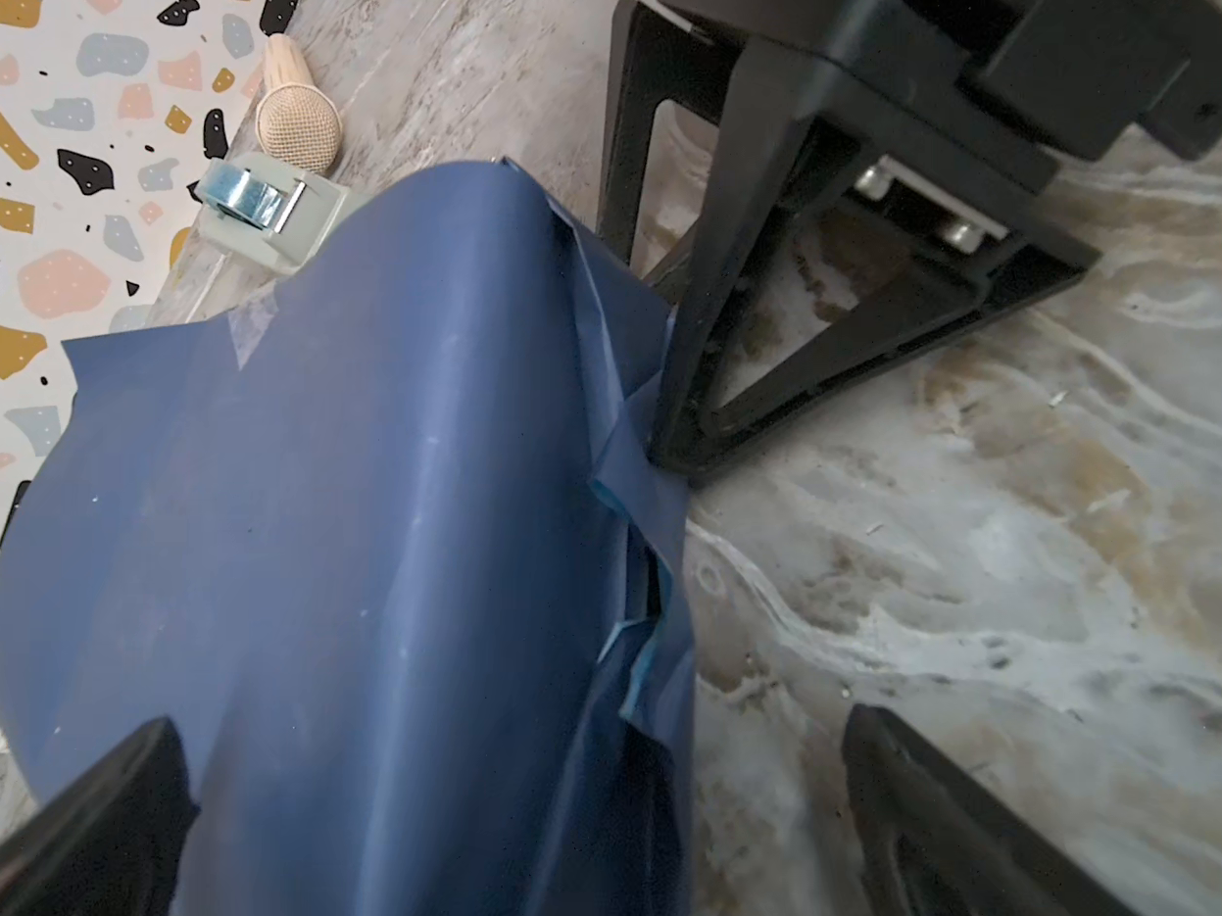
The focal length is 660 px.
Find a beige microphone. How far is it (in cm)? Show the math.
Location: (299, 120)
Edges: (261, 97), (337, 110)
Apparent size = √((337 − 261)² + (110 − 97)²) = 77 px
True size ≈ 4.3 cm
Distance = focal length × true size ÷ apparent size = 660 × 4.3 ÷ 77 = 36.9 cm
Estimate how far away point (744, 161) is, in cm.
10.3
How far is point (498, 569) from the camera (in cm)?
10.0
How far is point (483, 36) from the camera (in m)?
0.345
